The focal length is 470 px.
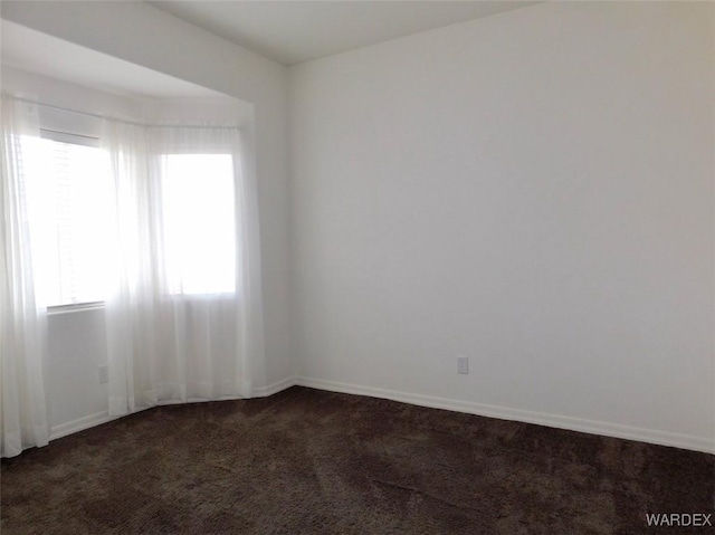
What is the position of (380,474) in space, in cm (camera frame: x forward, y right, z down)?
(266, 13, 117)

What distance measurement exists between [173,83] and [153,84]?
150mm

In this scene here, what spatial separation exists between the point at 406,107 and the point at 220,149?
5.07 feet

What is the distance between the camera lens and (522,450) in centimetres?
290

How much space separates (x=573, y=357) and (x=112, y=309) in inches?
132

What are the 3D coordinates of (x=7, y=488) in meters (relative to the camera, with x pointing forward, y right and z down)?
(2.56, -1.91, 1.20)

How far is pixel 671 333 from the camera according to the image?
2912mm

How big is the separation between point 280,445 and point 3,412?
1693 mm

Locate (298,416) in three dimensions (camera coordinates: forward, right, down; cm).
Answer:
(358, -45, 113)

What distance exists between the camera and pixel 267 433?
10.7ft

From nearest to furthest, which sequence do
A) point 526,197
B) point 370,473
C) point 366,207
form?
point 370,473, point 526,197, point 366,207

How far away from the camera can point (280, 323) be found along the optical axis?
4301 millimetres

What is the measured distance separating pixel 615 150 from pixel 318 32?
2.27 meters

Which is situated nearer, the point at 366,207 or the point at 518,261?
the point at 518,261

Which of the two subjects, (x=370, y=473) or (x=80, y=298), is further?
(x=80, y=298)

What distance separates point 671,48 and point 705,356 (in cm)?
187

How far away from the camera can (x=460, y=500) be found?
236cm

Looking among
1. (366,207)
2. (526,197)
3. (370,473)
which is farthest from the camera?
(366,207)

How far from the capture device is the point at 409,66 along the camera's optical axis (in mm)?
3693

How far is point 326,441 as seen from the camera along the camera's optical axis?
3.11 metres

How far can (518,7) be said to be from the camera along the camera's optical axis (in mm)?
3232

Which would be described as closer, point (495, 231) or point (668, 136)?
point (668, 136)

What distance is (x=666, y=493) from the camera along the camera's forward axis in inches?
94.0
